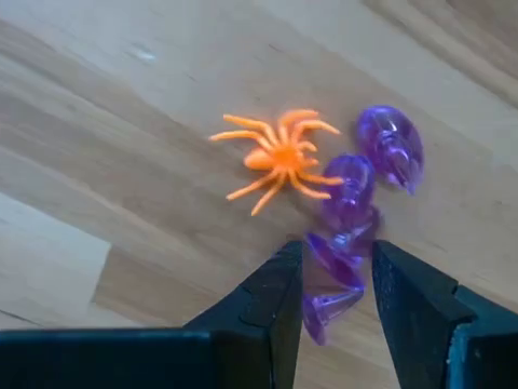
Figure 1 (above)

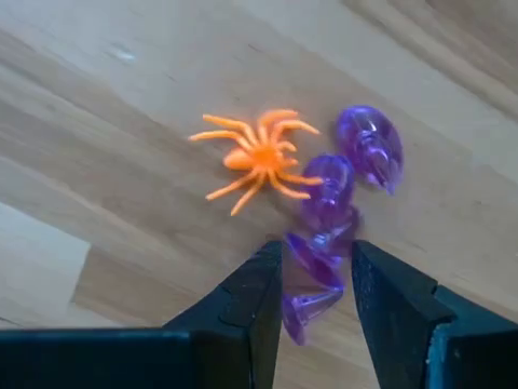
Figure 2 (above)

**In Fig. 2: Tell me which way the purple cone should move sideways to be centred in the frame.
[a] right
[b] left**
b

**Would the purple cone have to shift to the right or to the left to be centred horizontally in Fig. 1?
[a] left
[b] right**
a

